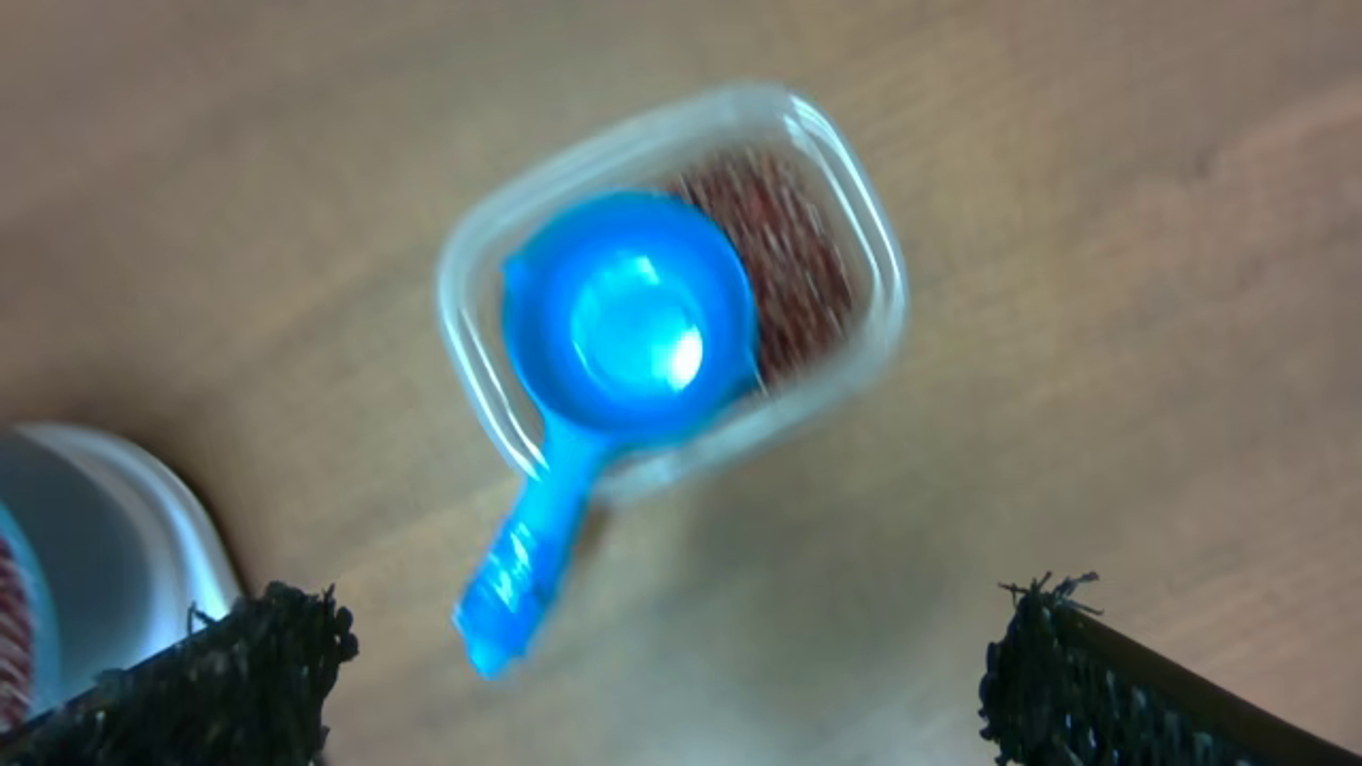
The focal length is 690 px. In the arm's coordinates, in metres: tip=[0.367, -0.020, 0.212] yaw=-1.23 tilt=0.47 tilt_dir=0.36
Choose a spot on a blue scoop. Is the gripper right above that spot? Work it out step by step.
Blue scoop: at (630, 307)
Going straight down, the gripper lands at: (682, 474)
Offset right in the image: about -0.020 m
Offset up in the image: about 0.071 m
Image right, in the arm's axes = (cos(yaw), sin(yaw)) = (cos(-1.23), sin(-1.23)) = (0.334, -0.942)
Image up, in the arm's axes = (-sin(yaw), cos(yaw)) = (0.942, 0.334)
Move = offset right * image right + offset up * image up = -0.020 * (0.334, -0.942) + 0.071 * (0.942, 0.334) = (0.060, 0.043) m
Target = tip + move = (0.367, -0.020) + (0.060, 0.043) = (0.427, 0.023) m
Length of the move = sqrt(0.060^2 + 0.043^2) = 0.074 m
Lined up (within 0.02 m)? 0.074 >= 0.02, so no
